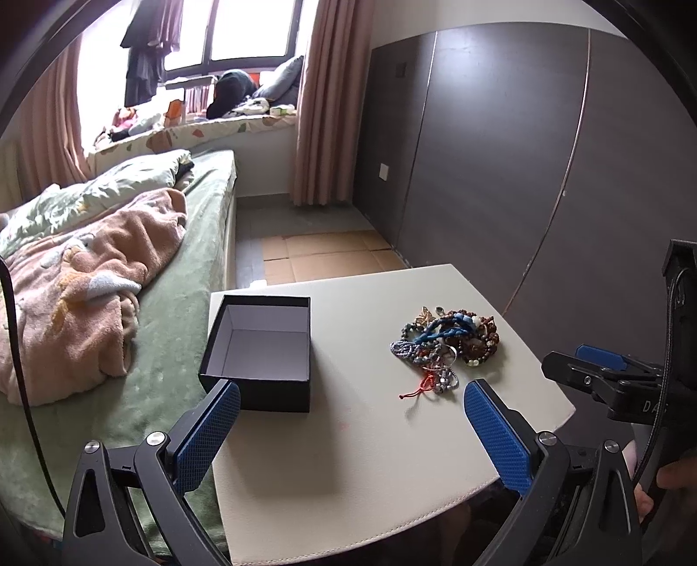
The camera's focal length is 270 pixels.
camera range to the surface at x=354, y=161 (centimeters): 161.6
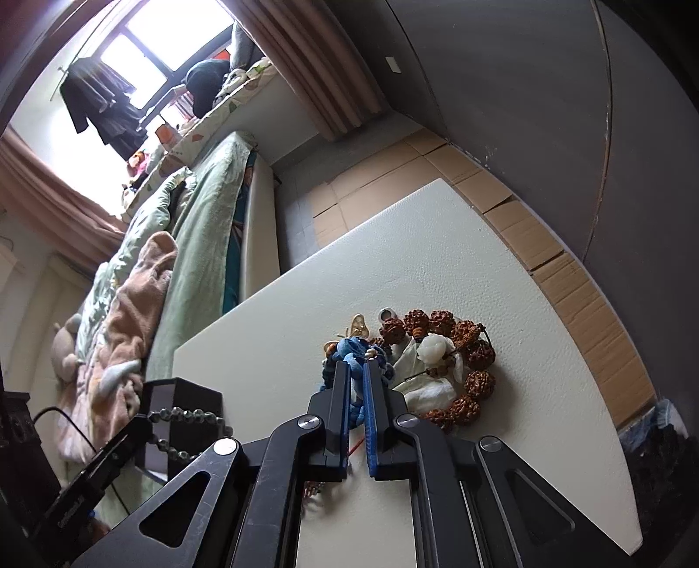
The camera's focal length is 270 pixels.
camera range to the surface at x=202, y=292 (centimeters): 48.8
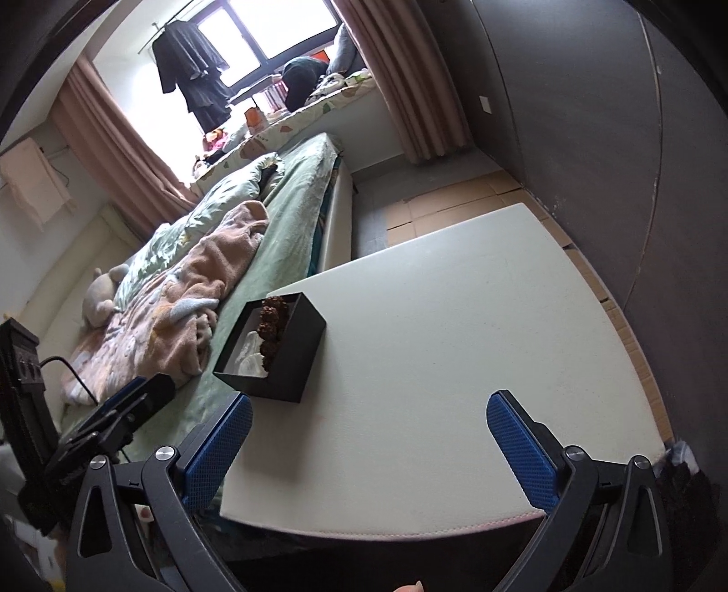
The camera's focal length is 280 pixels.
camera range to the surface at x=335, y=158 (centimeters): 127.6
